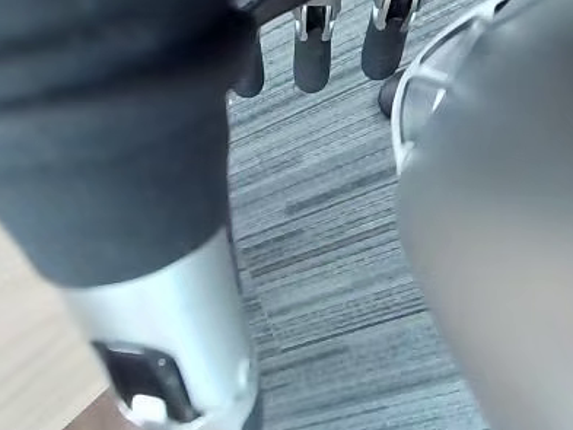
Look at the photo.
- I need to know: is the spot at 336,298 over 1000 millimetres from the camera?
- Nope
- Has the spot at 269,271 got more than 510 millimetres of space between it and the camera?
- Yep
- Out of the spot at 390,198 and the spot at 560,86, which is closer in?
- The spot at 560,86
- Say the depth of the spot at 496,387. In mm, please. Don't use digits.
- One hundred twenty-one millimetres
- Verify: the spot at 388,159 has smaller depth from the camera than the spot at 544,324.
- Nope
